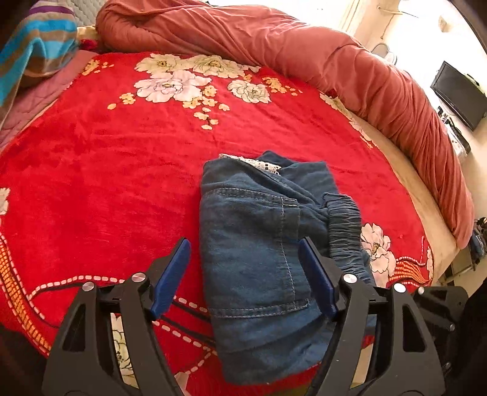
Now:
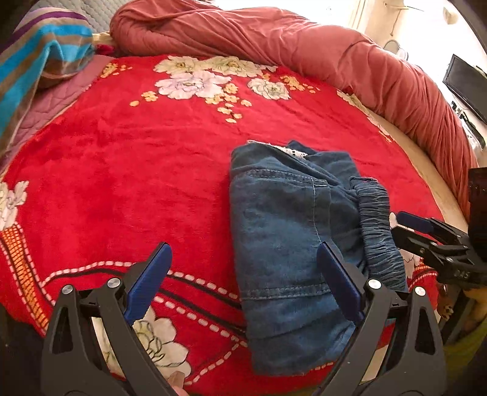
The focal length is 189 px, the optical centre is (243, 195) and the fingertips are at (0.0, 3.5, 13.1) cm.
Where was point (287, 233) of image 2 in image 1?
[254, 255]
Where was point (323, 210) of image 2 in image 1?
[291, 232]
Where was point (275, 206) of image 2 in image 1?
[243, 227]
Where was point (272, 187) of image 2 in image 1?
[240, 208]
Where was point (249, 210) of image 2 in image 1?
[217, 231]
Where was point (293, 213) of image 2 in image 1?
[260, 234]
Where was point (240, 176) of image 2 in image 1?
[210, 193]
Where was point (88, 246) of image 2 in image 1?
[66, 260]
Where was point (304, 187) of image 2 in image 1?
[273, 208]
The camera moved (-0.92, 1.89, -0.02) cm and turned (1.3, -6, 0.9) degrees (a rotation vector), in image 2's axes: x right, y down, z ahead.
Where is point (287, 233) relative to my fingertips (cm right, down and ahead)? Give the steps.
Same point in image 1: (254, 255)
Lens distortion: small
Corrected for the turn = (254, 255) rotated by (-1.3, 6, -0.9) degrees = (275, 260)
Disparity in y = 260 - 233 = 27 px
Pixels from centre = 260 - 195 = 65 px
Depth = (focal length * move down - pixels from centre * move ahead) / disparity = (189 * 1.89 - 65 * (-0.02)) / 27 = (357.21 - (-1.3)) / 27 = 358.51 / 27 = 13.3 cm
Right of the camera ~ 3.2 cm
Down from the camera ~ 2.8 cm
From the fingertips = (right, down, depth) - fingertips = (3.2, 2.8, 13.3) - (0.0, 3.5, 13.1) = (3.2, -0.7, 0.2) cm
Between the fingers? maybe
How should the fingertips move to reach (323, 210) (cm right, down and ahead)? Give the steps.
Same point in image 1: (291, 232)
Lens distortion: small
Corrected for the turn = (291, 232) rotated by (-1.3, 6, -0.9) degrees = (314, 237)
Disparity in y = 237 - 210 = 27 px
Pixels from centre = 237 - 195 = 42 px
Depth = (focal length * move down - pixels from centre * move ahead) / disparity = (189 * 1.89 - 42 * (-0.02)) / 27 = (357.21 - (-0.84)) / 27 = 358.05 / 27 = 13.3 cm
Right of the camera ~ 6.0 cm
Down from the camera ~ 1.1 cm
From the fingertips = (right, down, depth) - fingertips = (6.0, 1.1, 13.3) - (0.0, 3.5, 13.1) = (6.0, -2.4, 0.2) cm
Between the fingers? no
